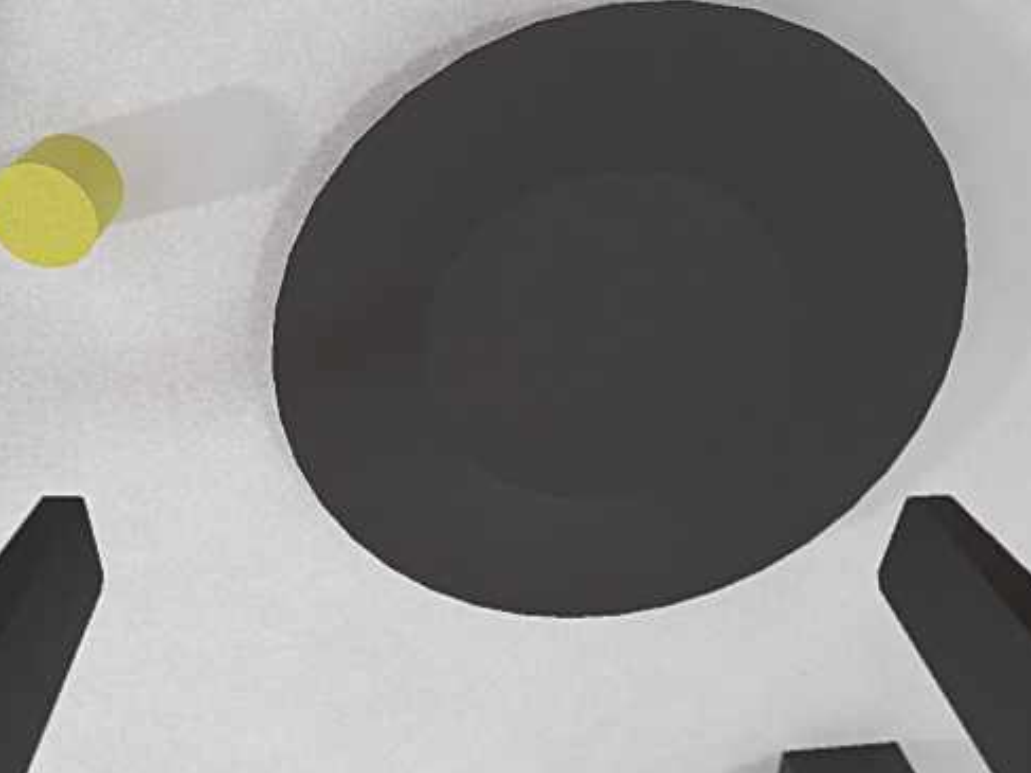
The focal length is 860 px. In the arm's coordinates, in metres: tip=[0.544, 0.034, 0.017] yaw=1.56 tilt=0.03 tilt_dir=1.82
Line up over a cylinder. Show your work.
Cylinder: at (53, 200)
Going straight down, the gripper lands at: (441, 229)
Gap right in the image: about -0.081 m
Gap up in the image: about 0.012 m
Image right, in the arm's axes = (cos(yaw), sin(yaw)) = (cos(1.56), sin(1.56)) = (0.011, 1.000)
Image up, in the arm's axes = (-sin(yaw), cos(yaw)) = (-1.000, 0.011)
Move = gap right * image right + gap up * image up = -0.081 * (0.011, 1.000) + 0.012 * (-1.000, 0.011) = (-0.013, -0.081) m
Goal = tip + move = (0.544, 0.034) + (-0.013, -0.081) = (0.531, -0.047) m
Distance to move = sqrt((-0.013)^2 + (-0.081)^2) = 0.082 m
Lined up to begin with (within 0.02 m)? 0.082 >= 0.02, so no
